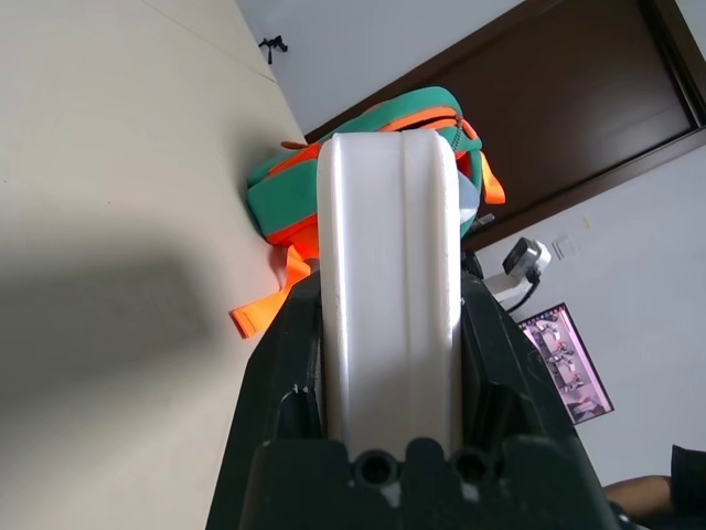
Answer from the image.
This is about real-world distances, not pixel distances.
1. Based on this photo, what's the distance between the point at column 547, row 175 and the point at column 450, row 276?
2.48 meters
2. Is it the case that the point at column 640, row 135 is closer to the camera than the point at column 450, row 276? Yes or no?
no
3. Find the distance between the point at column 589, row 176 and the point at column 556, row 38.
0.71 meters
